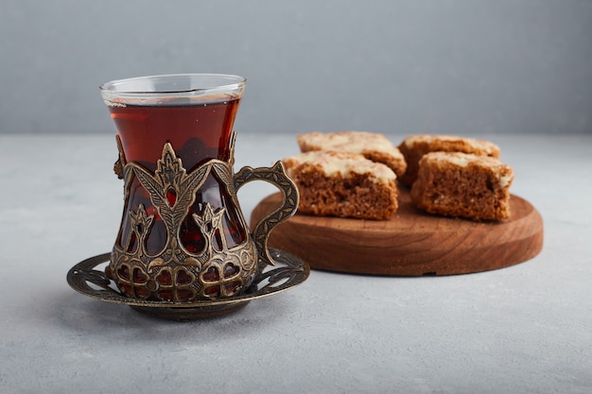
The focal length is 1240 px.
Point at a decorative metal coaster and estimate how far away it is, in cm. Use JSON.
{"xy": [197, 309], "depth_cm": 56.1}
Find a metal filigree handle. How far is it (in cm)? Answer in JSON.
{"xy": [276, 214], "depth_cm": 57.0}
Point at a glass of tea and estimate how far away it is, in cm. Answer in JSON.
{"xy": [186, 191], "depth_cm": 54.9}
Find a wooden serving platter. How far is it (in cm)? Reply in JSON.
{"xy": [407, 239], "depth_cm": 65.6}
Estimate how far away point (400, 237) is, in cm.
65.6
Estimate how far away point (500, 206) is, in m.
0.68
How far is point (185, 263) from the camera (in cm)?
54.8
